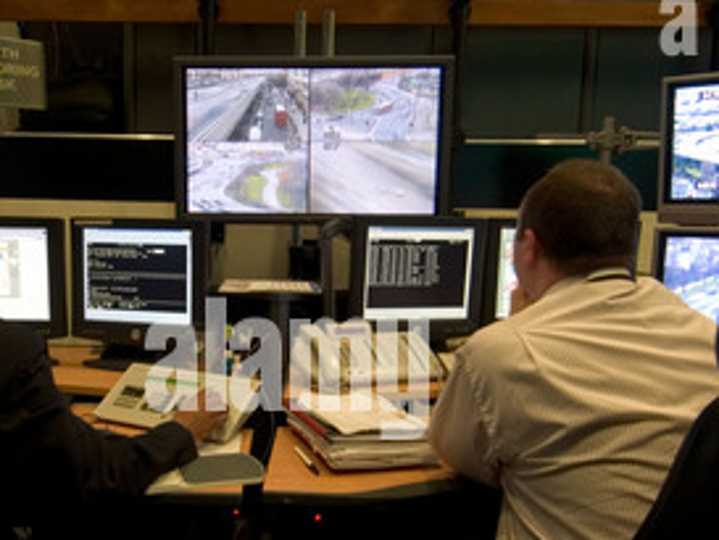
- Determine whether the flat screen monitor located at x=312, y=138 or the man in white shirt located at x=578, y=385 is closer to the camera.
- the man in white shirt
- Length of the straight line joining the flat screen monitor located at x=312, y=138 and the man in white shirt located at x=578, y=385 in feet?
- 4.8 feet
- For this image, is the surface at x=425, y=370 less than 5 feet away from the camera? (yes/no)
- no
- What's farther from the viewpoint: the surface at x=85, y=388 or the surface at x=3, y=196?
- the surface at x=3, y=196
